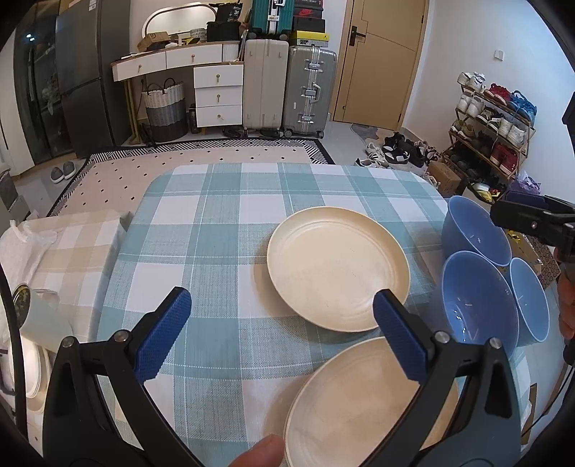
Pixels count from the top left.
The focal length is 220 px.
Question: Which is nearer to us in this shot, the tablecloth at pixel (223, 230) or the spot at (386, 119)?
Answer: The tablecloth at pixel (223, 230).

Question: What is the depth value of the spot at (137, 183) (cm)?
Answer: 134cm.

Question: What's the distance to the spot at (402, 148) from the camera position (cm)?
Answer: 188cm.

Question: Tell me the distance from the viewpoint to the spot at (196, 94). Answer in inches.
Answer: 62in.

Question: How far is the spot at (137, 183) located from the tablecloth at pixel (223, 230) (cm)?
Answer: 138cm.

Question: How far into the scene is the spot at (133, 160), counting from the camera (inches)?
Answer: 62in.

